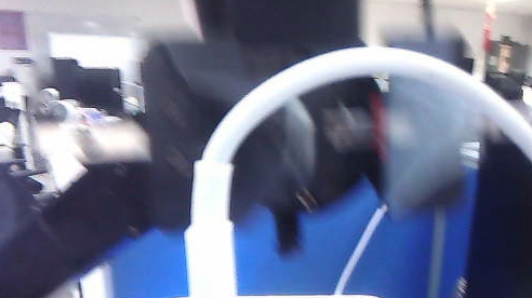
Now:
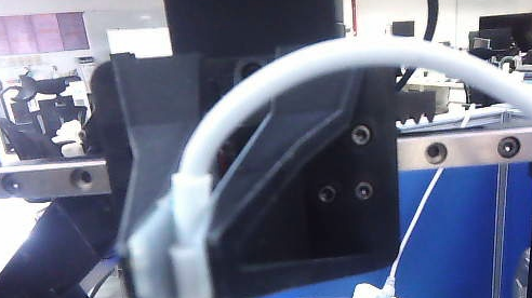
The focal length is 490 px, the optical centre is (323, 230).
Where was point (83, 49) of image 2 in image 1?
[20, 49]
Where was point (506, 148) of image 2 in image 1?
moved
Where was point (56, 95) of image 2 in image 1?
out of view
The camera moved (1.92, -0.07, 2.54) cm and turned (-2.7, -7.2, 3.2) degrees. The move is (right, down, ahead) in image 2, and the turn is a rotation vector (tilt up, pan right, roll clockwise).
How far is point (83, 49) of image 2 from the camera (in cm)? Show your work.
In image 1: (20, 49)
Lens distortion: small
With the camera's turn undone = (20, 49) rotated by (2.7, 7.2, -3.2) degrees = (86, 50)
Disparity in x = 86 - 83 = 3 px, too small to triangulate
Depth by eye ≈ 474.9 cm
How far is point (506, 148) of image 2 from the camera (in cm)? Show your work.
In image 1: it moved, so can't triangulate
Depth by eye ≈ 14.4 cm
